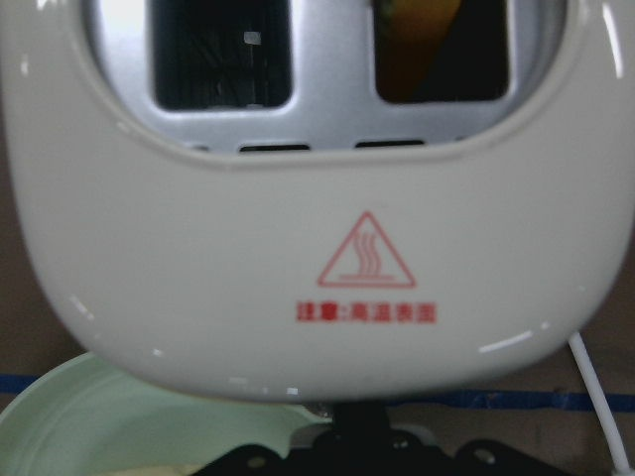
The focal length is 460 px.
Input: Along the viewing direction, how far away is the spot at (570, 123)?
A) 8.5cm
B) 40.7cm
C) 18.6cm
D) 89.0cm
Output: A
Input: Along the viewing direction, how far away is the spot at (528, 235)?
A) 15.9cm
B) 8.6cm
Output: B
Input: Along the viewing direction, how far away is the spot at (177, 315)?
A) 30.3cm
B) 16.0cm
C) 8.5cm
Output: C
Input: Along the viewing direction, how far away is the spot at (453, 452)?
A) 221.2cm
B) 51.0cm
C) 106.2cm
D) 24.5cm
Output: D
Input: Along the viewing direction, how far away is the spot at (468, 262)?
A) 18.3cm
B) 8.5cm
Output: B
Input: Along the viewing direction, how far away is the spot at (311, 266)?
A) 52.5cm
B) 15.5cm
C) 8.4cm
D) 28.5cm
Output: C
